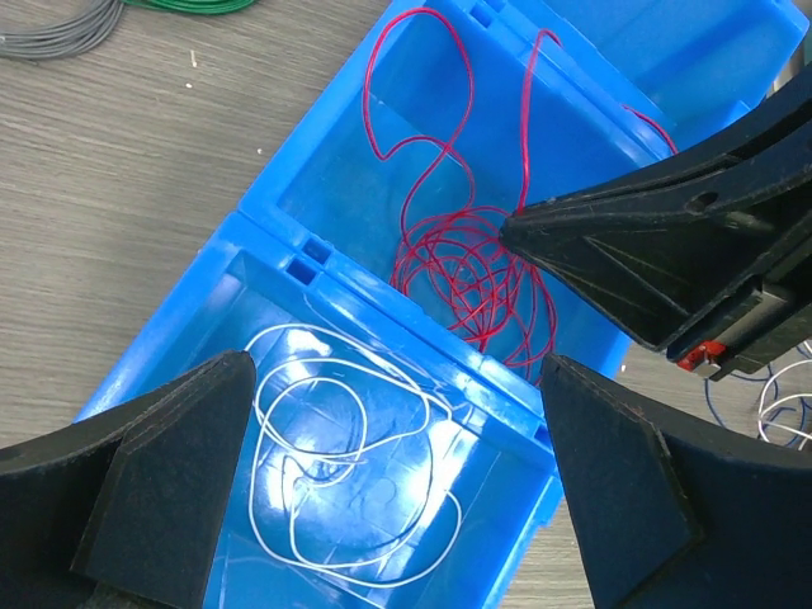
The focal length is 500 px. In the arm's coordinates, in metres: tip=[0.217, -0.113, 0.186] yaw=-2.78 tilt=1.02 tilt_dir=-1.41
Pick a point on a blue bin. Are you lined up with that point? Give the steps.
Blue bin: pixel (302, 254)
Where the gripper would land if it went straight down: (314, 364)
Gap right in the picture ≈ -0.021 m
Gap up in the picture ≈ 0.045 m
Picture right, in the arm's axes = (cos(yaw), sin(yaw)) = (cos(-2.78), sin(-2.78)) = (-0.935, -0.354)
Picture up, in the arm's axes = (-sin(yaw), cos(yaw)) = (0.354, -0.935)
Move = gap right · picture right + gap up · picture up = -0.021 · (-0.935, -0.354) + 0.045 · (0.354, -0.935) = (0.036, -0.035) m
New position = tip + move = (0.217, -0.113) + (0.036, -0.035) = (0.253, -0.148) m
Length of the move = √(0.036² + (-0.035)²) = 0.050 m
Lined up (within 0.02 m)? 0.050 ≥ 0.02, so no
